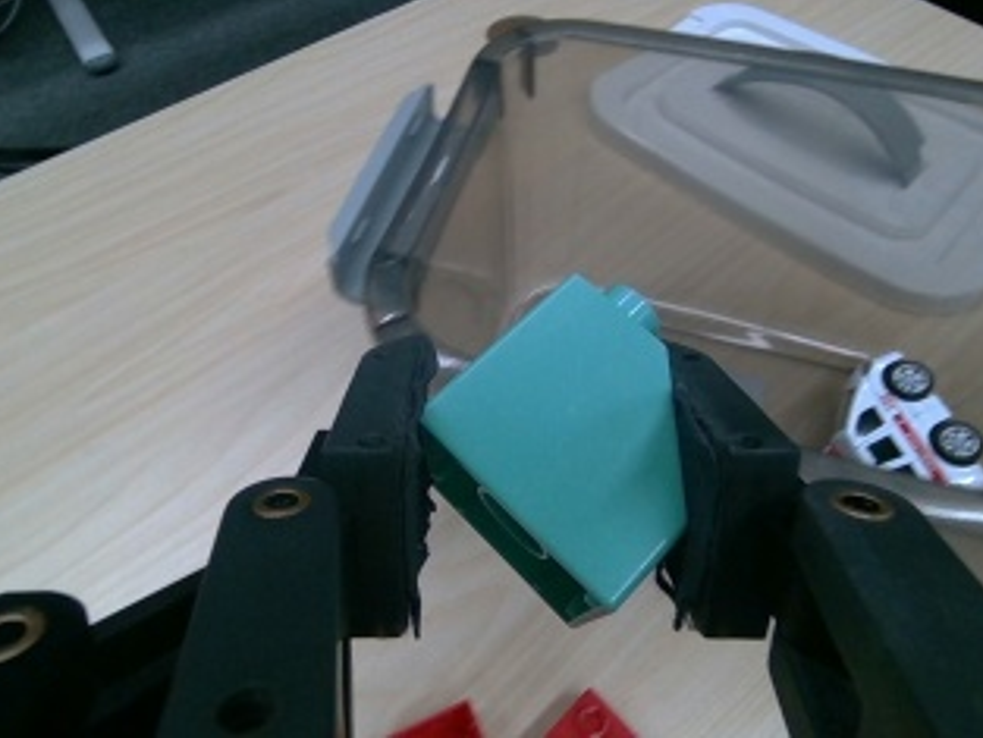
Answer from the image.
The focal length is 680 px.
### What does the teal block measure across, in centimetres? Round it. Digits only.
3

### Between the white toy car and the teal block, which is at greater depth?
white toy car

